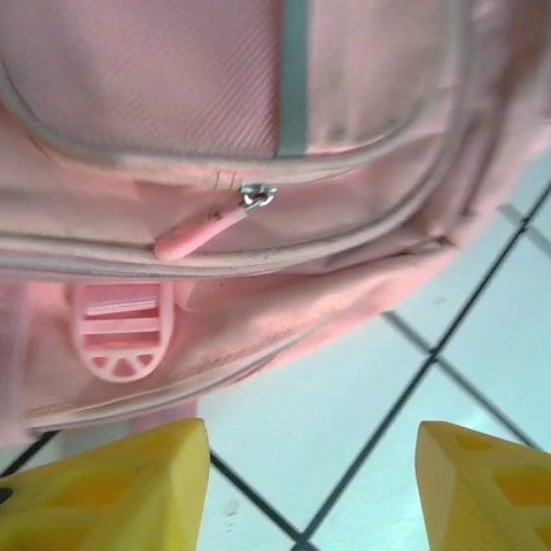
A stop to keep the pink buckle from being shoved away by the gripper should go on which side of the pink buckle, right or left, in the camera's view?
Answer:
left
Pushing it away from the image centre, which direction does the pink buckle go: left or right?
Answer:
left
